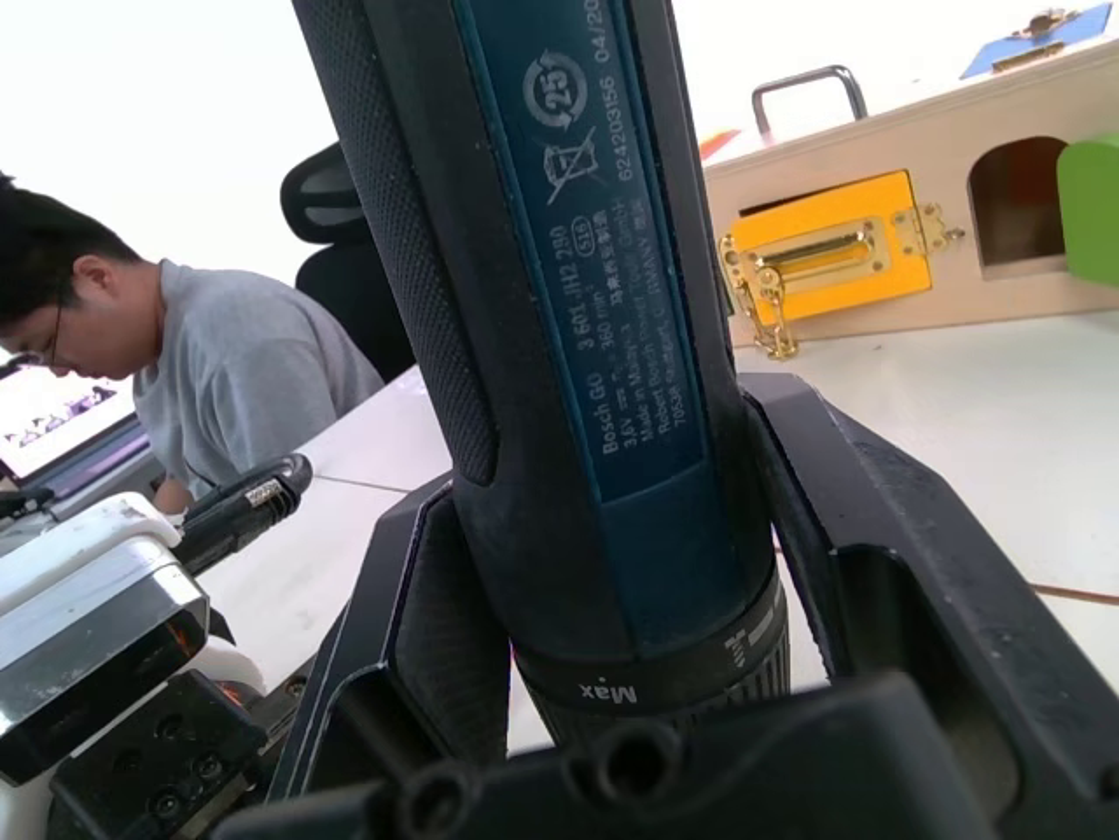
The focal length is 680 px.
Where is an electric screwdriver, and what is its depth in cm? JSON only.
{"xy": [518, 140], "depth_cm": 5.7}
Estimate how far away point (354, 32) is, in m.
0.057
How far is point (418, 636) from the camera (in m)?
0.066
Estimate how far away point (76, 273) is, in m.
0.841
